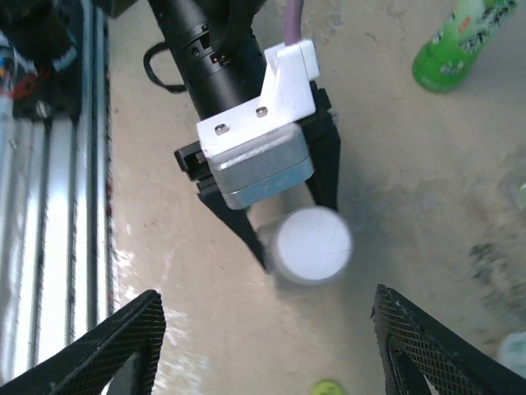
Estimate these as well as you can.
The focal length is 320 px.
<question>For a time-of-flight sensor at the lens, would the bottle at pixel (442, 63) or the white round plastic cap at pixel (311, 250) return its echo later? Answer the bottle at pixel (442, 63) or the white round plastic cap at pixel (311, 250).</question>
<answer>The bottle.</answer>
<question>Suppose a robot drags the bottle at pixel (442, 63) a little to the left. Relative to the image, is that away from the centre or toward the centre?</question>
<answer>Toward the centre.</answer>
<question>To decrease the gap between the white round plastic cap at pixel (311, 250) and the bottle at pixel (442, 63) by moving only the white round plastic cap at pixel (311, 250), do I sweep it left or right in the image?</question>
<answer>Right.</answer>
